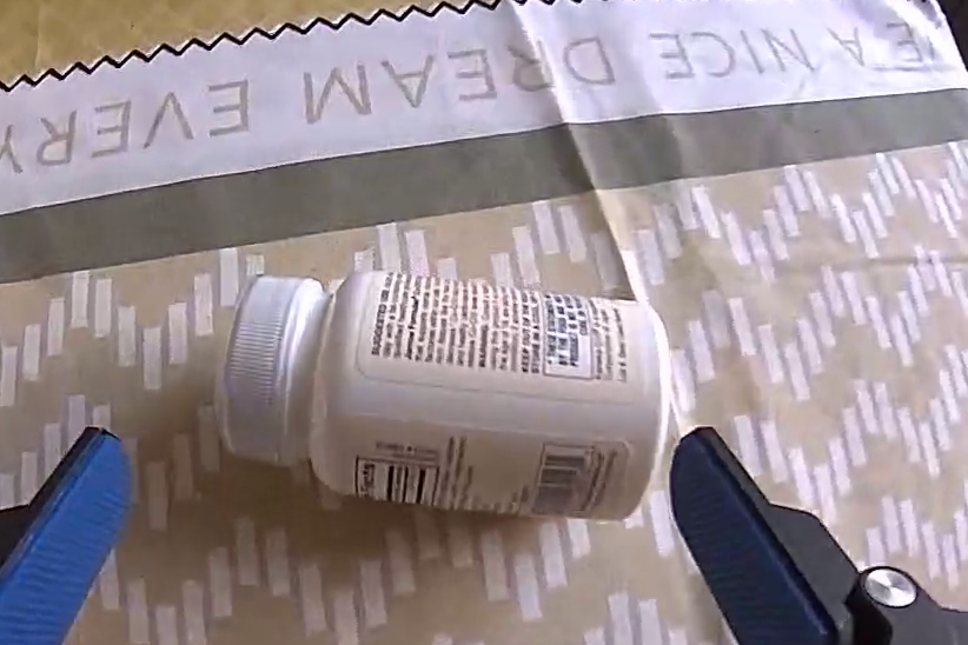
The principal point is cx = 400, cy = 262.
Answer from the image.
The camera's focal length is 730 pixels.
<question>Tell me the x, y and z of the white pill bottle as seen from the camera, in cm, with x right, y down, z forward.</question>
<answer>[1.0, 2.6, 12.3]</answer>
